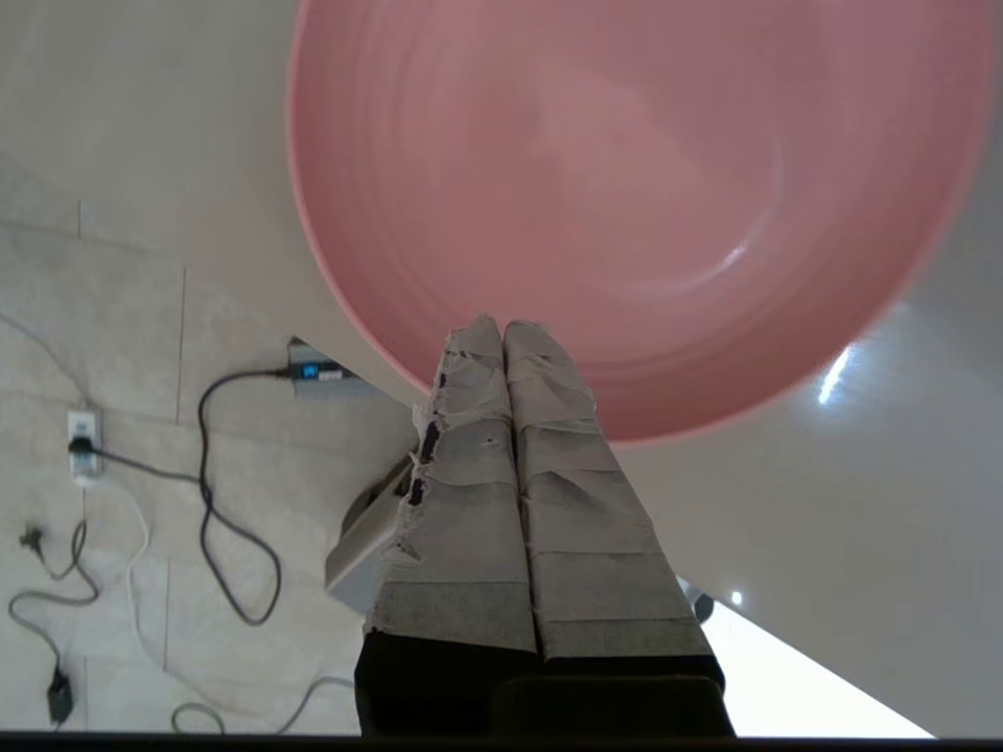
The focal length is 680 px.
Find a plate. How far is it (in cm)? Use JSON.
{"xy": [643, 197], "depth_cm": 22.9}
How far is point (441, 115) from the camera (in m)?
0.220
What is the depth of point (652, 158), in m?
0.224
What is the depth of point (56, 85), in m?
0.226
